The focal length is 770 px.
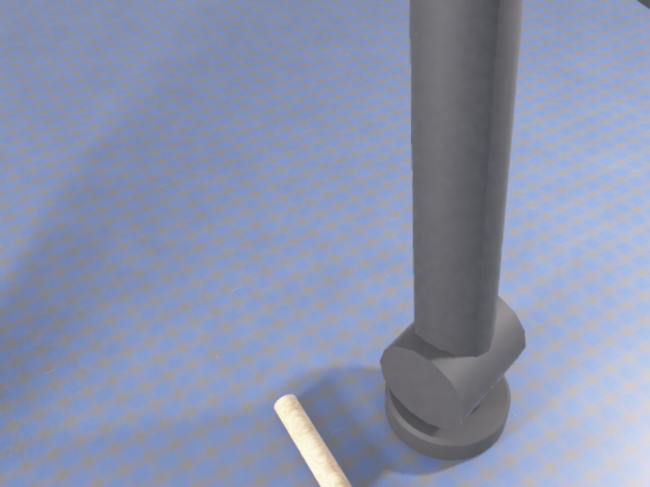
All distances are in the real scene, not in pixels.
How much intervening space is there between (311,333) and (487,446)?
233 millimetres

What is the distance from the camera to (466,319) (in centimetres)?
64.7

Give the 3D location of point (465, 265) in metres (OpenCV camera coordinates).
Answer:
(0.111, 0.018, 0.605)

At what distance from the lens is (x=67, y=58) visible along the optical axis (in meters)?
1.313

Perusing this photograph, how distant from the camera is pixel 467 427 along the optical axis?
739 millimetres

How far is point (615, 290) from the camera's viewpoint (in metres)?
0.904

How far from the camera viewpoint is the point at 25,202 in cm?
104.6

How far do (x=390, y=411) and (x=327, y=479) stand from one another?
9.4 cm

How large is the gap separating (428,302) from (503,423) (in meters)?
0.182

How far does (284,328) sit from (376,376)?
0.123 metres

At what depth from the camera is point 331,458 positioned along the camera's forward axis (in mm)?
732

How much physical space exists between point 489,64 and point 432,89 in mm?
41

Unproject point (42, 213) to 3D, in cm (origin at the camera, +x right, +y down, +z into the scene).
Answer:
(-37.9, -4.1, 102.9)

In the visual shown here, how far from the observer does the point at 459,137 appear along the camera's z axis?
0.526 m

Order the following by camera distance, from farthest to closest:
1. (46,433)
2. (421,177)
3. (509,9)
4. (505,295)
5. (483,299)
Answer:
(505,295) → (46,433) → (483,299) → (421,177) → (509,9)

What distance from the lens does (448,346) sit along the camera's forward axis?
0.672 m

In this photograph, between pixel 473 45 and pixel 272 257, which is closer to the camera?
pixel 473 45

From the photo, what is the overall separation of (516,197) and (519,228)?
6.0 centimetres

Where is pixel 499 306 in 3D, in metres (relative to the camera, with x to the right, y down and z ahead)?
(0.163, 0.059, 0.715)

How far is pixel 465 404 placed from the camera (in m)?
0.676

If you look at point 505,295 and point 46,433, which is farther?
point 505,295

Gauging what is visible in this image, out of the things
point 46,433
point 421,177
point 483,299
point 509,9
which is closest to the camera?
point 509,9

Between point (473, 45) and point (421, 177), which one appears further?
point (421, 177)
